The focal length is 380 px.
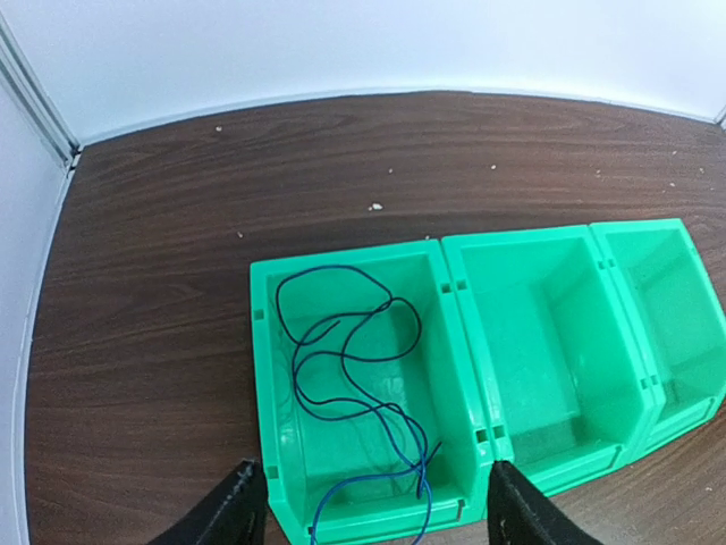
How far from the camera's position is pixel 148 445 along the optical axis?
243 mm

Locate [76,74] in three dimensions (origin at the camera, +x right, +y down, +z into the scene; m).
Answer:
(-0.360, -0.254, 0.319)

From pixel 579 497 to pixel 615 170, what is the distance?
1.227ft

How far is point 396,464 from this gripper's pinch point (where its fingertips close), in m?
0.174

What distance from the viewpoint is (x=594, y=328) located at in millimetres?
245

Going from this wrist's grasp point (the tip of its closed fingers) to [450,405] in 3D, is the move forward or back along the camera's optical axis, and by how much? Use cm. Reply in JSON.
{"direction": "forward", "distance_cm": 13.1}

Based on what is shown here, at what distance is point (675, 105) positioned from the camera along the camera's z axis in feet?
1.631

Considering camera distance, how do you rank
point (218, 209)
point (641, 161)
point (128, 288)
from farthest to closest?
point (641, 161) > point (218, 209) > point (128, 288)

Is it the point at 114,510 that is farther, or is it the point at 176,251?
the point at 176,251

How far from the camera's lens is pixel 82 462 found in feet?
0.752

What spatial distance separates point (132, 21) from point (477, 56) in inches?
16.37

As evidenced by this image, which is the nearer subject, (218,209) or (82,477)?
(82,477)

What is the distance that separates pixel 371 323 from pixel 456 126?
25.6 centimetres

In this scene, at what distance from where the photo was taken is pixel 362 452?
0.253m

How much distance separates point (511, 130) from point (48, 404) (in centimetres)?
56.6

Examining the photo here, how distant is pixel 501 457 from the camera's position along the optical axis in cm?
18.2

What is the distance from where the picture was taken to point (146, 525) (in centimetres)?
21.5

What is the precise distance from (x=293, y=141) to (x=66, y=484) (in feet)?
1.308

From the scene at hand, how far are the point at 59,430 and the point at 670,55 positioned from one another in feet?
2.975

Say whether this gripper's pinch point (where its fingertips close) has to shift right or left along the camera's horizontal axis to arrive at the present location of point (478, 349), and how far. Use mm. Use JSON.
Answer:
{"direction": "right", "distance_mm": 59}

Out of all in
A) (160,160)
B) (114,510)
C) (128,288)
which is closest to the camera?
(114,510)

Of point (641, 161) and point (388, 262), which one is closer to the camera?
point (388, 262)

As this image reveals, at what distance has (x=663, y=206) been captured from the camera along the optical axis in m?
0.379

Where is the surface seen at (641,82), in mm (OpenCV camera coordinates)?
(438, -329, 457)

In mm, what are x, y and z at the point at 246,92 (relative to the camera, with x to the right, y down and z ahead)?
(-157, -239, 419)

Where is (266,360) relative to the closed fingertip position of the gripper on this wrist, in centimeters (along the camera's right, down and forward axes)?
(-6.0, -1.1, 10.9)

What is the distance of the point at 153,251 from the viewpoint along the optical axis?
317 millimetres
